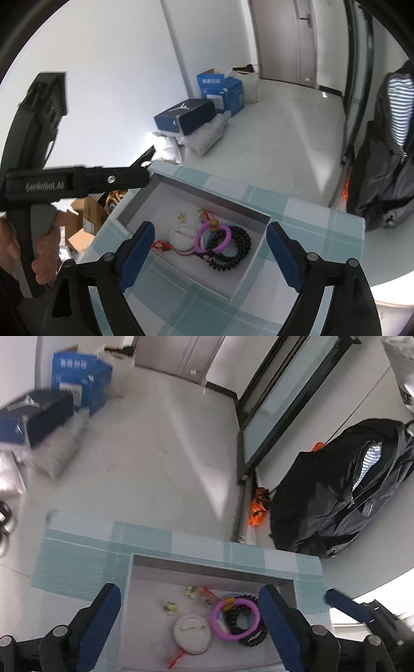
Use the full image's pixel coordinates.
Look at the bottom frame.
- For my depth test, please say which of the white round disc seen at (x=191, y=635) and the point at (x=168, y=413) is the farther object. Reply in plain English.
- Of the white round disc seen at (x=191, y=635) and the point at (x=168, y=413), the more distant from the viewpoint is the point at (x=168, y=413).
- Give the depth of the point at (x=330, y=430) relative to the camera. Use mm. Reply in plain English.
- The point at (x=330, y=430) has a depth from the camera of 656 mm.
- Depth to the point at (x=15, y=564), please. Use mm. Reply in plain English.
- From where the picture was taken, the point at (x=15, y=564) is about 440 mm away.
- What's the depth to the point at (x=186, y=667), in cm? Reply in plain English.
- Seen from the camera, the point at (x=186, y=667) lies at a depth of 16.9 cm.
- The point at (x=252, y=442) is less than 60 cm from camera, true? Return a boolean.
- False
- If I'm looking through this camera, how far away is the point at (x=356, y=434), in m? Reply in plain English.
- In camera coordinates, the point at (x=356, y=434) has a depth of 0.405 m.
